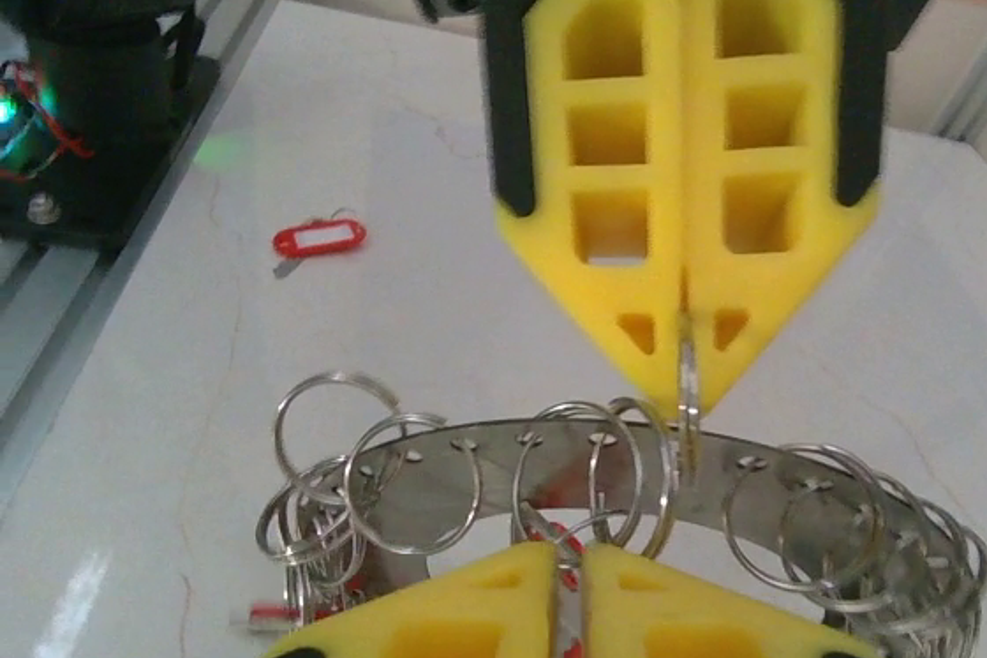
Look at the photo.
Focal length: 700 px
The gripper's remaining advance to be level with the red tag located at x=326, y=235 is 28.6 cm.
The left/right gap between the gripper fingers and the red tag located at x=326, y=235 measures 13.0 cm left.
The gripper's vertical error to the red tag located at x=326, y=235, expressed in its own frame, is 5.1 cm down.
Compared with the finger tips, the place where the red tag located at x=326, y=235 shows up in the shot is higher.
